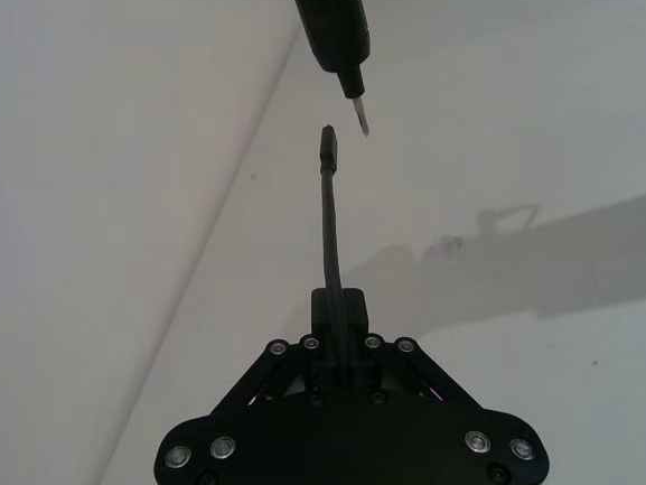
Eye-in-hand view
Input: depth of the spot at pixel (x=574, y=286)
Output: 10.6 inches
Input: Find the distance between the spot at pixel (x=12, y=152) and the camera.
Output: 15.0 inches
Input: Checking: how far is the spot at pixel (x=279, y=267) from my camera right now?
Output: 16.3 inches
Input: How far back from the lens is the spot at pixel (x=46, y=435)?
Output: 14.8 inches
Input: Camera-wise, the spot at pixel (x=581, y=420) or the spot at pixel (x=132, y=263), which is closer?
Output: the spot at pixel (x=581, y=420)
